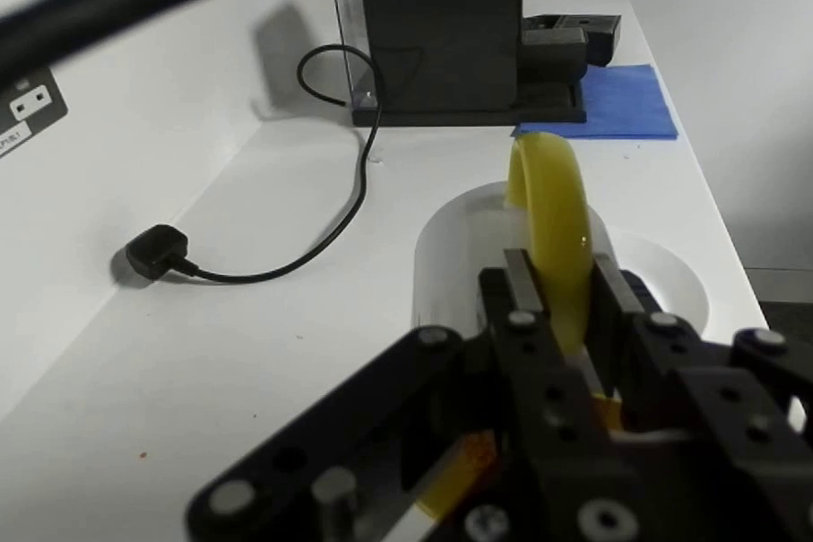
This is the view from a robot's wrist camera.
**Question:** Guess how far the blue cloth at (626, 108) is from the lens. Report lengths in m.
**Answer:** Approximately 0.827 m

**Question:** Guess how far the yellow handle at (546, 184) is from the lens. Report lengths in m.
**Answer:** Approximately 0.162 m

**Question:** Guess how far the black plug at (160, 247) is from the lens. Report lengths in m.
**Answer:** Approximately 0.567 m

**Question:** What's the 3D distance the yellow handle at (546, 184) to the black plug at (160, 247), in m?
**Answer:** Approximately 0.495 m

